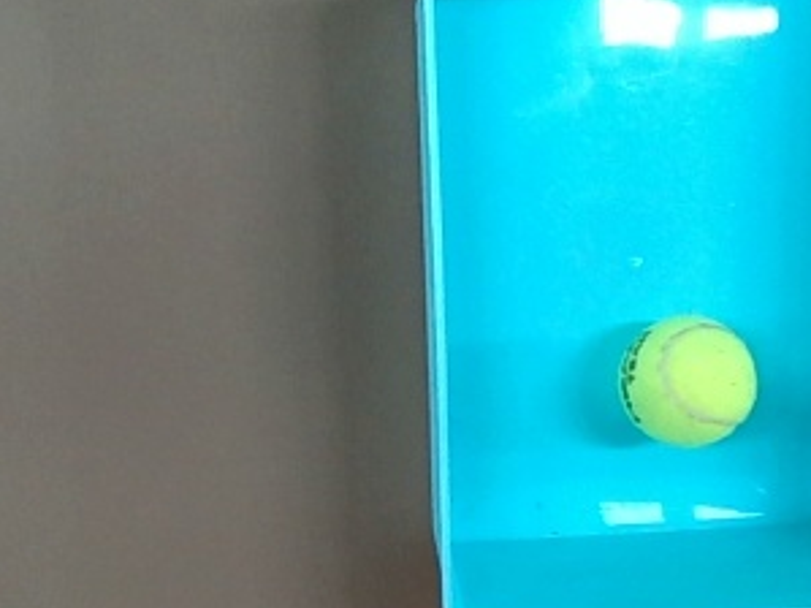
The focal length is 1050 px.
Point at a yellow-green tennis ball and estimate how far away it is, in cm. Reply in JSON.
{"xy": [687, 378], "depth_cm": 51.0}
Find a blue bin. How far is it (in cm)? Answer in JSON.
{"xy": [701, 107], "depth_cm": 54.4}
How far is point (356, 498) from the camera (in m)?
0.58
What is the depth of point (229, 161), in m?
0.55
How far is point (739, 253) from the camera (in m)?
0.56
